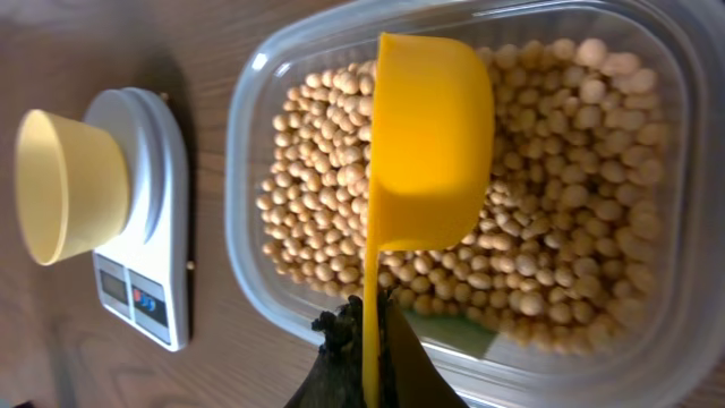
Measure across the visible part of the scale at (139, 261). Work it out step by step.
Actual span ≈ 21.9 cm
Edges: (132, 87), (148, 336)
Apparent span = √((148 - 132)² + (336 - 87)²) = 250 px
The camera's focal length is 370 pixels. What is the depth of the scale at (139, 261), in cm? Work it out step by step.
Depth = focal length × actual span / apparent span = 370 × 21.9 / 250 = 32.4 cm
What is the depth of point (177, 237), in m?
0.29
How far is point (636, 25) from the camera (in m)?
0.08
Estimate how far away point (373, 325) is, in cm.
7.5
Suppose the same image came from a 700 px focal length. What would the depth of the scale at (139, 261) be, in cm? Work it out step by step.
Depth = focal length × actual span / apparent span = 700 × 21.9 / 250 = 61.3 cm
